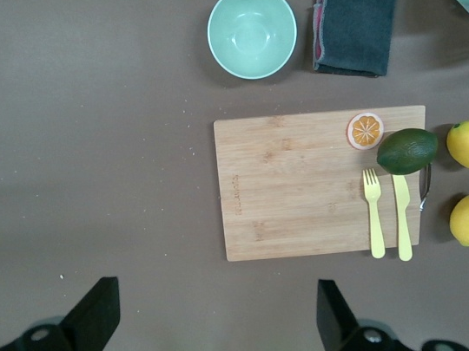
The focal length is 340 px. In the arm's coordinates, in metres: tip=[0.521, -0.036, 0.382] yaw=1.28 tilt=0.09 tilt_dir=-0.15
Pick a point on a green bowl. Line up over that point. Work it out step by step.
Green bowl: at (252, 29)
Where the gripper would land: (231, 155)
Error right in the picture ≈ 0.033 m
Error up in the picture ≈ 0.187 m
Picture right, in the arm's axes = (cos(yaw), sin(yaw)) = (cos(1.28), sin(1.28)) = (0.287, 0.958)
Picture up, in the arm's axes = (-sin(yaw), cos(yaw)) = (-0.958, 0.287)
Move = error right · picture right + error up · picture up = 0.033 · (0.287, 0.958) + 0.187 · (-0.958, 0.287) = (-0.170, 0.085) m
New position = tip + move = (0.521, -0.036) + (-0.170, 0.085) = (0.351, 0.049) m
Length of the move = √((-0.170)² + 0.085²) = 0.190 m
Lined up before moving (within 0.02 m)? 0.190 ≥ 0.02, so no
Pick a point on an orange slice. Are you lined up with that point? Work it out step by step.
Orange slice: at (366, 128)
Where the gripper would land: (231, 155)
Error right in the picture ≈ 0.209 m
Error up in the picture ≈ 0.042 m
Picture right, in the arm's axes = (cos(yaw), sin(yaw)) = (cos(1.28), sin(1.28)) = (0.287, 0.958)
Picture up, in the arm's axes = (-sin(yaw), cos(yaw)) = (-0.958, 0.287)
Move = error right · picture right + error up · picture up = 0.209 · (0.287, 0.958) + 0.042 · (-0.958, 0.287) = (0.020, 0.212) m
New position = tip + move = (0.521, -0.036) + (0.020, 0.212) = (0.541, 0.176) m
Length of the move = √(0.020² + 0.212²) = 0.213 m
Lined up (within 0.02 m)? 0.213 ≥ 0.02, so no
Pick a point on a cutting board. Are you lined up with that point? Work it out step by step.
Cutting board: at (292, 198)
Where the gripper would land: (231, 155)
Error right in the picture ≈ 0.097 m
Error up in the picture ≈ -0.071 m
Picture right, in the arm's axes = (cos(yaw), sin(yaw)) = (cos(1.28), sin(1.28)) = (0.287, 0.958)
Picture up, in the arm's axes = (-sin(yaw), cos(yaw)) = (-0.958, 0.287)
Move = error right · picture right + error up · picture up = 0.097 · (0.287, 0.958) + (-0.071) · (-0.958, 0.287) = (0.096, 0.073) m
New position = tip + move = (0.521, -0.036) + (0.096, 0.073) = (0.617, 0.037) m
Length of the move = √(0.096² + 0.073²) = 0.121 m
Lined up (within 0.02 m)? 0.121 ≥ 0.02, so no
